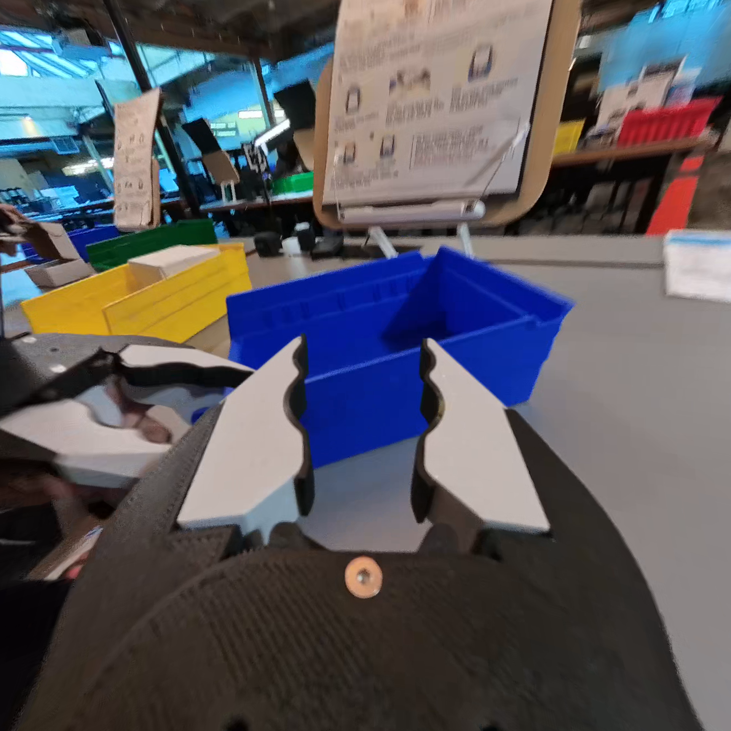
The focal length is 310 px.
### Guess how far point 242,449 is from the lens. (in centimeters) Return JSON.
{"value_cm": 7.7}

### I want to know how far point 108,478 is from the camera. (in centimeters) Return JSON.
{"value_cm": 13.4}

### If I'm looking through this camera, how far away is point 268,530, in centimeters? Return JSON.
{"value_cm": 6.7}

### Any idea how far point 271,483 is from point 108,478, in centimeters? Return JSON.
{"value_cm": 11.5}

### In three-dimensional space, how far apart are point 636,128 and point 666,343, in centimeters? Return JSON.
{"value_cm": 159.4}

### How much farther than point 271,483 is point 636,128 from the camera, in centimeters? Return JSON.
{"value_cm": 122.6}

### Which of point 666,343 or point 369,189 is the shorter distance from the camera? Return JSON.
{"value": "point 666,343"}

